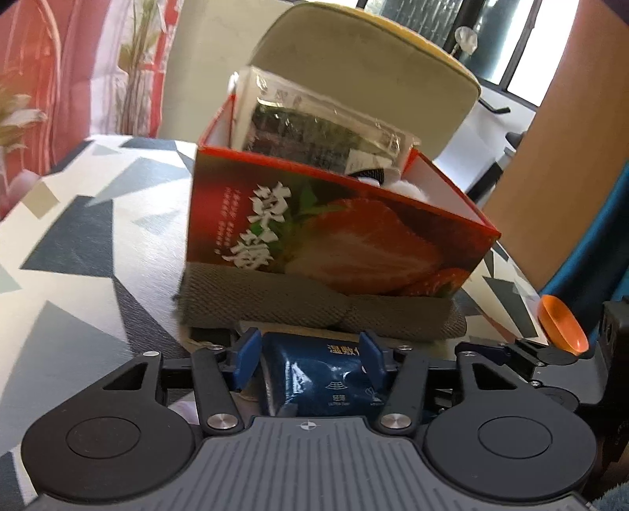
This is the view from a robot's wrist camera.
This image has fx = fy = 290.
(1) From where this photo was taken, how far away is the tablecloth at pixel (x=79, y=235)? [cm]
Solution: 24.1 centimeters
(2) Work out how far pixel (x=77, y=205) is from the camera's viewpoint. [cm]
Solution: 27.0 centimeters
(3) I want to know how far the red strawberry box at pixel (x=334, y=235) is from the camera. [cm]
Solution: 24.2 centimeters
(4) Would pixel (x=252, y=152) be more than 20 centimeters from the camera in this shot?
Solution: yes
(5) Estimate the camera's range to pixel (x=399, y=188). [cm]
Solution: 31.8 centimeters
